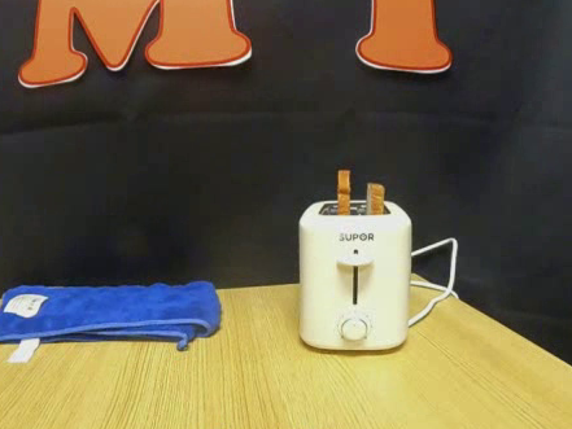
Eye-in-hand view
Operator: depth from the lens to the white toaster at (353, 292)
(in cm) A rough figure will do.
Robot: 43 centimetres
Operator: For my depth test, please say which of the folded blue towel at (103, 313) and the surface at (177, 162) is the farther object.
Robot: the surface at (177, 162)
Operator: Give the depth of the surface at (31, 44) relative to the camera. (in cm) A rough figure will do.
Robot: 55 centimetres
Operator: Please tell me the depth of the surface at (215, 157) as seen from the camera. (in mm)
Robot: 633 millimetres
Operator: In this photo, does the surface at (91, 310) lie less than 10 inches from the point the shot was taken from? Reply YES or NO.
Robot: NO
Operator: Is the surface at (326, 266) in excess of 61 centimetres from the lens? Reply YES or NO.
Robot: NO
